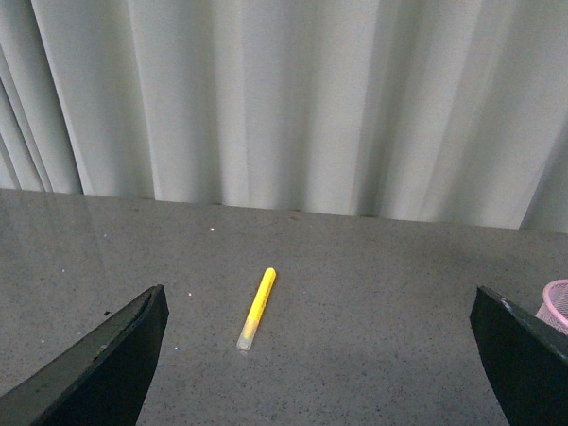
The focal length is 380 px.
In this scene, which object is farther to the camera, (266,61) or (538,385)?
(266,61)

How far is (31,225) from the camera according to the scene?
0.614 metres

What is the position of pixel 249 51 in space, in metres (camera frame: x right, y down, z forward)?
(-0.049, -0.231, 0.543)

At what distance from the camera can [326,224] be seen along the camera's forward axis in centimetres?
65.8

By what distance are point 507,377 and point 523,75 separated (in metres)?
0.610

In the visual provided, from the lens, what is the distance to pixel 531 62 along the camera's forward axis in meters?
0.547

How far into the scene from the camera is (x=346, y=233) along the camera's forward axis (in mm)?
632

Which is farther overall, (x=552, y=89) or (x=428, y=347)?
(x=552, y=89)

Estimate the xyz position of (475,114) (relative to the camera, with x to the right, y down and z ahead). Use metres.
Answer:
(0.302, -0.155, 0.596)

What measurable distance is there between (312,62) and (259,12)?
102 millimetres

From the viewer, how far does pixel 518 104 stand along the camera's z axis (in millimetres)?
577

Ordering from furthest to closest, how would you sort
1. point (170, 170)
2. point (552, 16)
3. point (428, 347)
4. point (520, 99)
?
point (170, 170)
point (520, 99)
point (552, 16)
point (428, 347)

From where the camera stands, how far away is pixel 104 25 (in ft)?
1.838

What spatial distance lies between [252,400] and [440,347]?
0.223m

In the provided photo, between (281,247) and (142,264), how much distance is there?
0.677 feet

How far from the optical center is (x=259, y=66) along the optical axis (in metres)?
0.557

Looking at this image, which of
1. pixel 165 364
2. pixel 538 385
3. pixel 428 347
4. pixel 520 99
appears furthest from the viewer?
pixel 520 99

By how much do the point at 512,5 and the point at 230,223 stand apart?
1.699ft

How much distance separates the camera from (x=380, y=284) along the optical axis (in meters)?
0.520

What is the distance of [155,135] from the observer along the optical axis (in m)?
0.627

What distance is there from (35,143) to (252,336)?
0.536 m

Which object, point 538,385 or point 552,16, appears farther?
point 552,16

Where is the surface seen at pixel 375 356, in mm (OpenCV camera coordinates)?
(101, 158, 410)
